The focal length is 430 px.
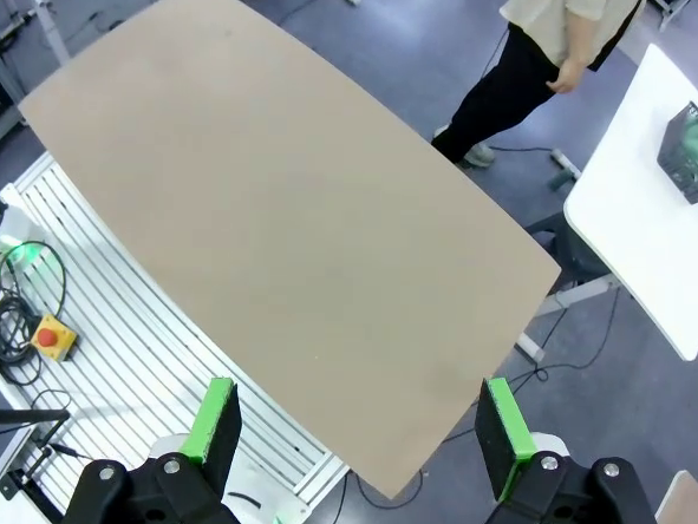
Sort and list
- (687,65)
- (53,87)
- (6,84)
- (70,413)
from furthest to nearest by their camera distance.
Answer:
(687,65) → (6,84) → (53,87) → (70,413)

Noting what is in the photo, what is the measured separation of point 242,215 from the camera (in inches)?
30.66

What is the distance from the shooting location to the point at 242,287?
0.741m

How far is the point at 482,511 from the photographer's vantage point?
1532mm

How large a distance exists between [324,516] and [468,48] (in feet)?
8.171

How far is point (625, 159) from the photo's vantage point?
3.365 feet

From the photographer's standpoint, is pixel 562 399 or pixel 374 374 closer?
pixel 374 374

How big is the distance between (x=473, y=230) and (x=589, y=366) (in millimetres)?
1436

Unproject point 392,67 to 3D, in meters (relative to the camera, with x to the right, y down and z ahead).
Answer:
(0.229, -1.017, 2.084)

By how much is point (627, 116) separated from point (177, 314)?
4.522 ft

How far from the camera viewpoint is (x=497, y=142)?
2080mm

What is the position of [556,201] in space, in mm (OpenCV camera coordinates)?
(1082, -323, 2043)

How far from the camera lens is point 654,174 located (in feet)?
3.413

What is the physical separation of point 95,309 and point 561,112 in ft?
8.253

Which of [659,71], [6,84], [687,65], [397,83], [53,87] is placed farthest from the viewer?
[687,65]

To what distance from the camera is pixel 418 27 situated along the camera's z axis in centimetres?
222.1

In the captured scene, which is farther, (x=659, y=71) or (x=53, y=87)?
(x=659, y=71)

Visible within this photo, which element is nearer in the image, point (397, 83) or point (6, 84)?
point (6, 84)

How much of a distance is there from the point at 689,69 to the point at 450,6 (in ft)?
9.229

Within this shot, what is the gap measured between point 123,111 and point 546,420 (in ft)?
6.360

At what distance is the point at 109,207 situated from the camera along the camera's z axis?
0.738m

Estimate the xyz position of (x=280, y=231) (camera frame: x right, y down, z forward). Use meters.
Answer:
(-0.126, -0.056, 0.783)

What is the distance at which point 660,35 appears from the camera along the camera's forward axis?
302.6 centimetres
